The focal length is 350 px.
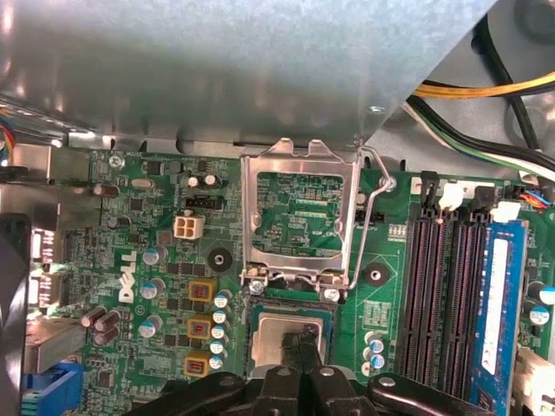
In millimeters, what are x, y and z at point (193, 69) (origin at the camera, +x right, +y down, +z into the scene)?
(-19, -33, 78)

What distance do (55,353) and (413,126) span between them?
197 millimetres

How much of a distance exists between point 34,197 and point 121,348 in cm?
8.5

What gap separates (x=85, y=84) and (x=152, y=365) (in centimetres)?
13.6

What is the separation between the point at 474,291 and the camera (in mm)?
152

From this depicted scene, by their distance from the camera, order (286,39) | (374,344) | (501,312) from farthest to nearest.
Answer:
(374,344)
(501,312)
(286,39)

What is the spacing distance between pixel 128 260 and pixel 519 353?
185 millimetres

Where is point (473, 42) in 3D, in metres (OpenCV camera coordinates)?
(0.095, -0.082, 0.164)

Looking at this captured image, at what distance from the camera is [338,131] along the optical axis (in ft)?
0.41

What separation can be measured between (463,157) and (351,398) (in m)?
0.13

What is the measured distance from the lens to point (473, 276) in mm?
152

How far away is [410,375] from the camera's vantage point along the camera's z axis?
0.516ft

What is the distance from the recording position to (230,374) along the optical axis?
10.5 centimetres

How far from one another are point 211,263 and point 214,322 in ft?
0.09

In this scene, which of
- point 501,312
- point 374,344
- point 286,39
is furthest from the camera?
point 374,344

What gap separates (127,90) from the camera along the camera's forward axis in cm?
10.0

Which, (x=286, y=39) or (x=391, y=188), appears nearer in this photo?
(x=286, y=39)

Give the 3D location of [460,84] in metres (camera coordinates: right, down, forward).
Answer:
(0.090, -0.063, 0.166)

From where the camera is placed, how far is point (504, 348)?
0.13 metres

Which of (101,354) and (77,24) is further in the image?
(101,354)

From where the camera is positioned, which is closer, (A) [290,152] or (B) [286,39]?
(B) [286,39]

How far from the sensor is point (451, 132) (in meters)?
0.15

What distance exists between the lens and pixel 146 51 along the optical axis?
0.07m
